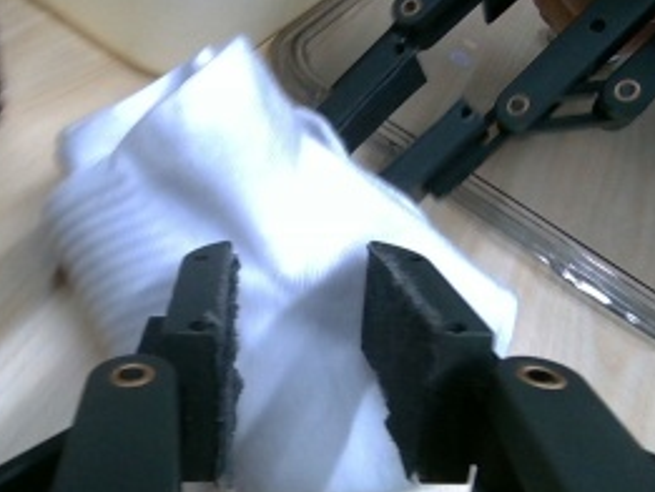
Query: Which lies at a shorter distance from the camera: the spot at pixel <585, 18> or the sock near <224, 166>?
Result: the sock near <224, 166>
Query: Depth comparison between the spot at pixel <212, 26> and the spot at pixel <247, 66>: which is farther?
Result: the spot at pixel <212, 26>
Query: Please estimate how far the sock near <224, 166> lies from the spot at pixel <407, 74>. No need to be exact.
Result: 0.08 meters
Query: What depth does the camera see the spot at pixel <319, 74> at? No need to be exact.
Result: 0.21 meters
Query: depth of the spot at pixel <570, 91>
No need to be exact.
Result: 0.14 meters
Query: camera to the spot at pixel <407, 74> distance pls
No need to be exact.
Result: 0.16 meters
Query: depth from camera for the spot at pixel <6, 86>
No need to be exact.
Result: 0.16 meters
